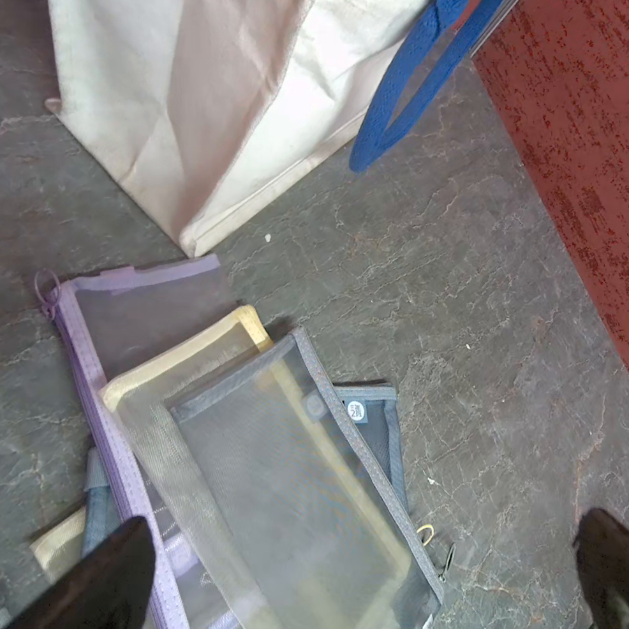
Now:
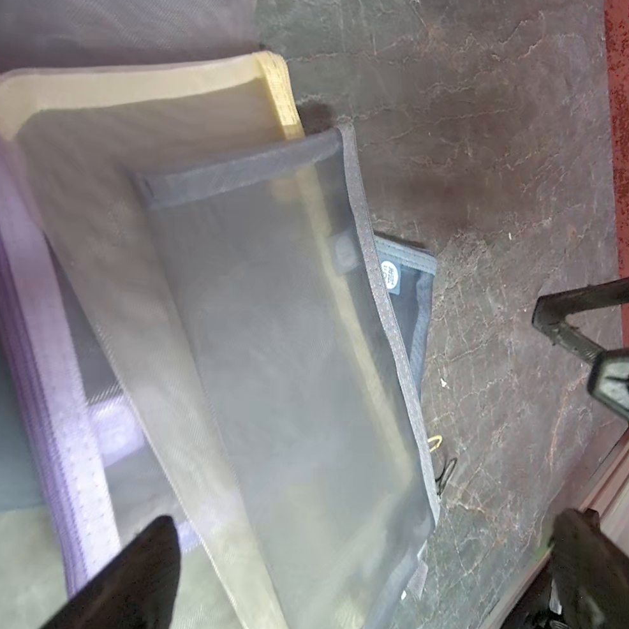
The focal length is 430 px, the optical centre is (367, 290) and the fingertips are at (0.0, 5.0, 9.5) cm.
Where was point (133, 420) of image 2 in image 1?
[189, 546]
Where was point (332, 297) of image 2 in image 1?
[311, 439]
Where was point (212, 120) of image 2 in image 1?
[214, 358]
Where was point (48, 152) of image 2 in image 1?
[131, 411]
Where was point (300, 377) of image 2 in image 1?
[294, 499]
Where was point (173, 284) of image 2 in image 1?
[198, 460]
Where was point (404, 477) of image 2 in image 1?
[400, 563]
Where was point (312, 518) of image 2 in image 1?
[323, 603]
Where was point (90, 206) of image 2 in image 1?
[153, 430]
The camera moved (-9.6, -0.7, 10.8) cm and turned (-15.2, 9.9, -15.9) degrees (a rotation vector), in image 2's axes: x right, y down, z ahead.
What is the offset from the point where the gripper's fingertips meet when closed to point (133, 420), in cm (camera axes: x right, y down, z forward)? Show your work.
In image 1: (189, 546)
Lens distortion: small
With the camera's turn undone = (189, 546) rotated by (15.2, -9.9, 15.9) degrees = (69, 362)
Disparity in x = 69 - 133 = -64 px
Pixels from centre = 69 - 367 = -298 px
Depth = (focal length * move right - pixels from centre * move ahead) / disparity = (430 * (-9.6) - (-298) * 10.8) / (-64) = (-4128 - (-3218.4)) / (-64) = -909.6 / (-64) = 14.2 cm
Right of the camera: about -7.7 cm
Down from the camera: about 4.0 cm
From the fingertips = (right, down, depth) - fingertips = (-7.7, 4.0, 14.2) - (0.0, 5.0, 9.5) = (-7.7, -1.0, 4.7) cm
Between the fingers? no
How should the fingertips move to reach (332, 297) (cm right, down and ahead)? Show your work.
In image 1: (311, 439)
Lens distortion: small
With the camera's turn undone = (311, 439) rotated by (15.2, -9.9, 15.9) degrees = (215, 293)
Disparity in x = 215 - 332 = -117 px
Pixels from centre = 215 - 367 = -152 px
Depth = (focal length * move right - pixels from centre * move ahead) / disparity = (430 * (-9.6) - (-152) * 10.8) / (-117) = (-4128 - (-1641.6)) / (-117) = -2486.4 / (-117) = 21.3 cm
Right of the camera = (x - centre x) * depth / focal length = (332 - 367) * 21.3 / 430 = -1.7 cm
Down from the camera = (y - centre y) * depth / focal length = (297 - 290) * 21.3 / 430 = 0.3 cm
From the fingertips = (right, down, depth) - fingertips = (-1.7, 0.3, 21.3) - (0.0, 5.0, 9.5) = (-1.7, -4.7, 11.8) cm
Between the fingers? no
